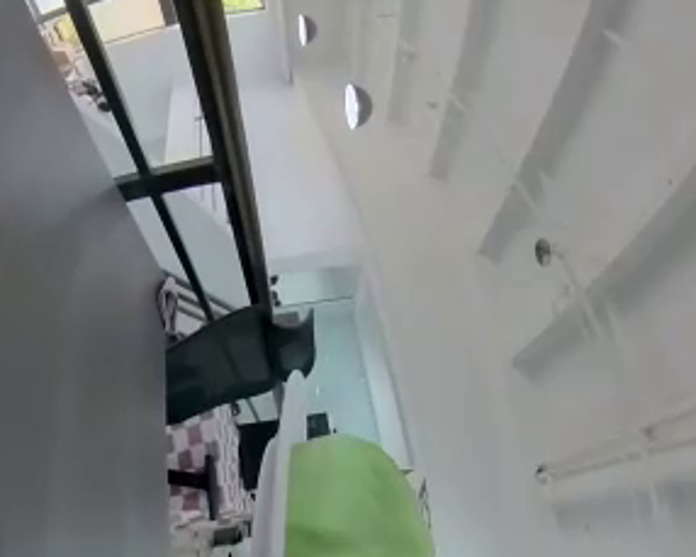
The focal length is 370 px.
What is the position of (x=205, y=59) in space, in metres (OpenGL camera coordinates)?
(-0.230, 0.400, -0.609)

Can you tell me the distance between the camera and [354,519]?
104 mm

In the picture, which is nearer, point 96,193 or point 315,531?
point 315,531

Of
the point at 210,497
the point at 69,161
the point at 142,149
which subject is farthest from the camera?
the point at 210,497

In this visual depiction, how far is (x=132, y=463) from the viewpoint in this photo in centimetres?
51.3

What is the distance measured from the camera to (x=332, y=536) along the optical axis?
9.8 cm

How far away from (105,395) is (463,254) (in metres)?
4.157

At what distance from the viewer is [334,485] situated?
109 mm

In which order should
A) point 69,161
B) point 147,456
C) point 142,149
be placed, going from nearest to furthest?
point 69,161, point 147,456, point 142,149

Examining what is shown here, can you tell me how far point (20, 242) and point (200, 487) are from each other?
1178mm

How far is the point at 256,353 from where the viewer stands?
1.133 meters

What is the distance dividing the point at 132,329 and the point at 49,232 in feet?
0.979

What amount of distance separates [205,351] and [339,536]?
105.1 cm

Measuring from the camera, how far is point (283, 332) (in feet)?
3.652

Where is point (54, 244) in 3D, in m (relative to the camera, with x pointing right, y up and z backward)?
(-0.385, 0.068, -0.410)

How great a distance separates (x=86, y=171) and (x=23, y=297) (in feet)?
0.981

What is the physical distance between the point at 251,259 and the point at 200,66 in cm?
52.3

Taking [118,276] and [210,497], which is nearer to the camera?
[118,276]

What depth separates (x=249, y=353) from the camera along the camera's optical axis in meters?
1.122

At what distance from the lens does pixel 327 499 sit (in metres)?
0.105

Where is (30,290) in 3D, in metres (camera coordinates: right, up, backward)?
(-0.365, 0.008, -0.339)

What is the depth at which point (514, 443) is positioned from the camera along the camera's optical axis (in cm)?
331.5

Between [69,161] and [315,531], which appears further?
[69,161]
